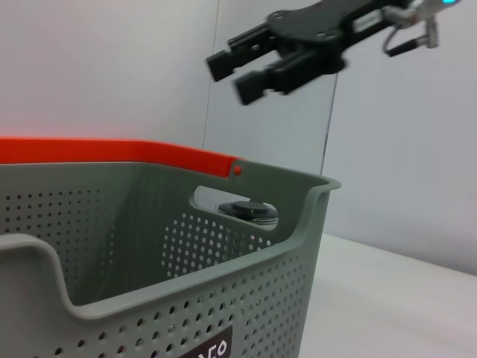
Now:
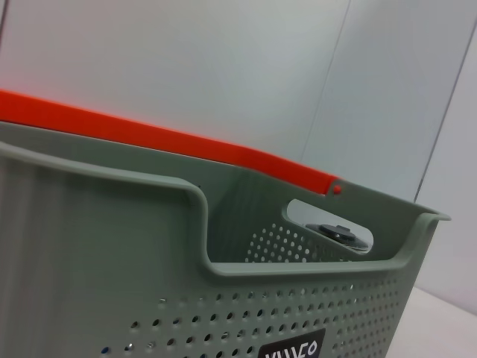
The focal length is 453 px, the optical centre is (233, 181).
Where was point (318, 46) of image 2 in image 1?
[198, 23]
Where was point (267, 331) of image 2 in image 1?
[168, 349]
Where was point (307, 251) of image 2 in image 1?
[220, 236]
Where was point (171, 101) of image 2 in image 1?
[45, 107]
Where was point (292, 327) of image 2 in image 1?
[195, 336]
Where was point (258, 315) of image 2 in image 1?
[154, 338]
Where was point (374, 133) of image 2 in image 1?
[272, 99]
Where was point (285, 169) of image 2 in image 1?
[184, 157]
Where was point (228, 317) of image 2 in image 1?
[118, 351]
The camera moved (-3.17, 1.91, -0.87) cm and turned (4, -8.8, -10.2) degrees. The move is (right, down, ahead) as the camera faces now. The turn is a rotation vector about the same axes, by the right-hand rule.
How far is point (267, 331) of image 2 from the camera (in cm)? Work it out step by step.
In image 1: (168, 349)
Lens distortion: small
With the camera's turn undone = (168, 349) rotated by (-4, 8.8, 10.2) degrees = (205, 375)
Shift in x = 205 − 267 = -62 px
Pixels from centre = 205 − 233 = -28 px
Depth = (focal length × move right − pixels from centre × move ahead) / shift = (453 × (-3.17) − (-28) × (-0.87)) / (-62) = (-1436.01 − 24.36) / (-62) = -1460.37 / (-62) = 23.6 cm
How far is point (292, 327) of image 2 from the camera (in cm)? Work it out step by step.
In image 1: (195, 336)
Lens distortion: small
With the camera's turn undone = (195, 336) rotated by (-4, 8.8, 10.2) degrees = (234, 368)
Shift in x = 234 − 292 = -58 px
Pixels from centre = 234 − 233 = 1 px
Depth = (focal length × move right − pixels from centre × move ahead) / shift = (453 × (-3.17) − 1 × (-0.87)) / (-58) = (-1436.01 − (-0.87)) / (-58) = -1435.14 / (-58) = 24.7 cm
